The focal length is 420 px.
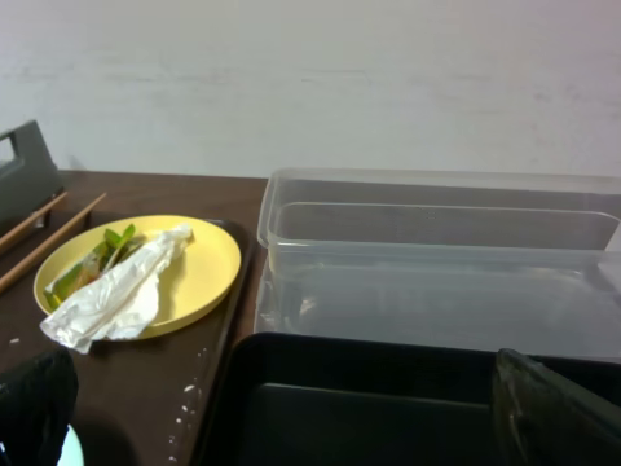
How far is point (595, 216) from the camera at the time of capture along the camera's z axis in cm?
39.9

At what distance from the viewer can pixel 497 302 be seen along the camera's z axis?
321 mm

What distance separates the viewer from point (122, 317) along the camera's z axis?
311 mm

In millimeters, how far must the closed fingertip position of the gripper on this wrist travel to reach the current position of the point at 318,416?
202

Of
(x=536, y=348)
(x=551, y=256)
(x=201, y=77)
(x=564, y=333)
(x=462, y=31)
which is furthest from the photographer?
(x=201, y=77)

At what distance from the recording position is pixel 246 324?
34.6 cm

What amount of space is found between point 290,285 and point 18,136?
0.419 m

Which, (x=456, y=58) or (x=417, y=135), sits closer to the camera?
(x=456, y=58)

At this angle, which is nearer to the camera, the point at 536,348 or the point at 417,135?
the point at 536,348

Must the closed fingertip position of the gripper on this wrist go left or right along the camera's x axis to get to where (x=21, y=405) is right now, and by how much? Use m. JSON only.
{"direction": "left", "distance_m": 0.045}

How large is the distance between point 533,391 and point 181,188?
21.78 inches

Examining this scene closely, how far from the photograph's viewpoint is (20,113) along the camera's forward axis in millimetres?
585

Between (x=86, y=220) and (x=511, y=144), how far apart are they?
0.557 meters

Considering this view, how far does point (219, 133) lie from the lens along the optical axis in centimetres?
59.1

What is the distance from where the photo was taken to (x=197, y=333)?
335mm

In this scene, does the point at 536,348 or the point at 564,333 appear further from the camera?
the point at 564,333

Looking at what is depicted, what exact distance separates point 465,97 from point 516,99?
6.5cm

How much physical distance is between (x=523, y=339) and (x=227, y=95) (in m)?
0.450

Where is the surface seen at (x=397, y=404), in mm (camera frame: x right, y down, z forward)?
(59, 116, 289)

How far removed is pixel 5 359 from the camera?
0.298 metres

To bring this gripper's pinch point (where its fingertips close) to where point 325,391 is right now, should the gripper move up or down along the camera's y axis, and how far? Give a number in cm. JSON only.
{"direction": "down", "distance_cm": 7.6}

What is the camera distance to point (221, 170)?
0.618m

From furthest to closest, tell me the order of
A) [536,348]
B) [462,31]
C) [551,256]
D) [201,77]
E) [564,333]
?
1. [201,77]
2. [462,31]
3. [564,333]
4. [536,348]
5. [551,256]

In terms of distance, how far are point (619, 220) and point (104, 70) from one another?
618mm

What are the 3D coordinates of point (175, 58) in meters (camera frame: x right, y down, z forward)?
(-0.180, -0.232, 0.544)

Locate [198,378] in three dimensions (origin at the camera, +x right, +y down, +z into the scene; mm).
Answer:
(-81, 105, 296)

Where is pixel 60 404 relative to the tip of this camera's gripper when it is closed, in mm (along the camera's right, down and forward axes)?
(-46, 3, -9)
